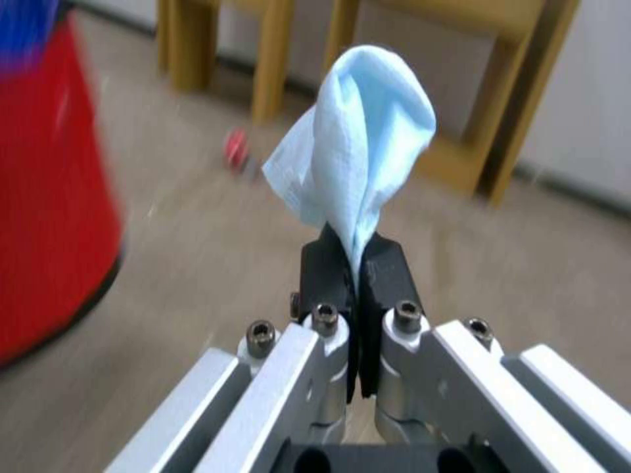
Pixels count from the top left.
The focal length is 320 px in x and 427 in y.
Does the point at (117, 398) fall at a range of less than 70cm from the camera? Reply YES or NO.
YES

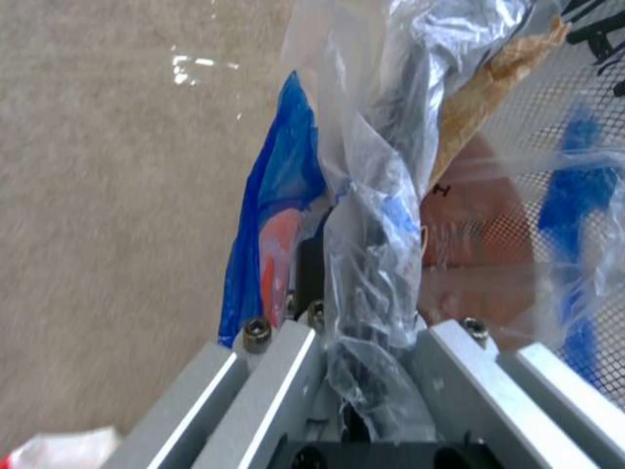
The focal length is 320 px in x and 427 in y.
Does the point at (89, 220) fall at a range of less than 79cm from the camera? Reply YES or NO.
YES

